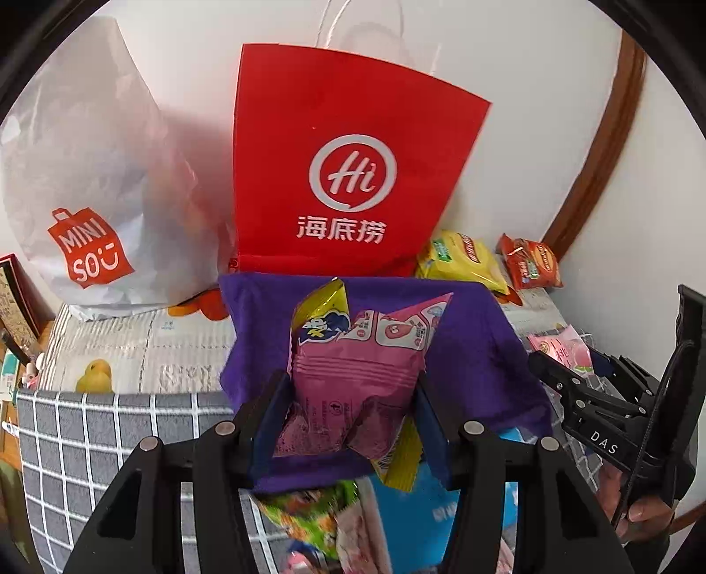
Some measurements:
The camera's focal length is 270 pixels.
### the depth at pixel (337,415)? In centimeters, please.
Around 10.3 centimeters.

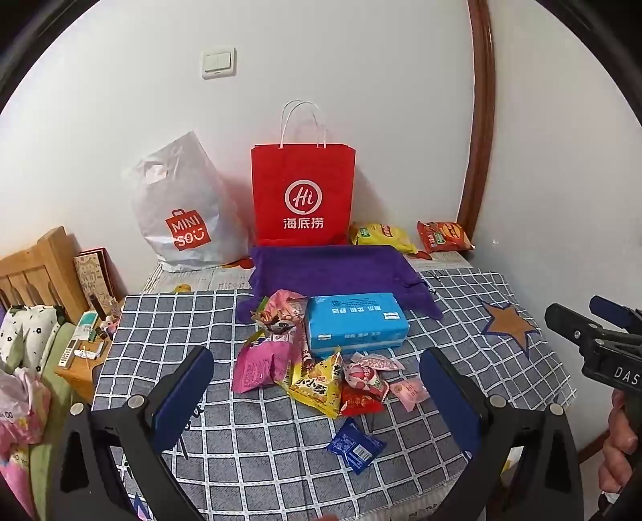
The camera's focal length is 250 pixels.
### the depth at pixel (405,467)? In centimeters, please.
Around 22.4 centimeters.

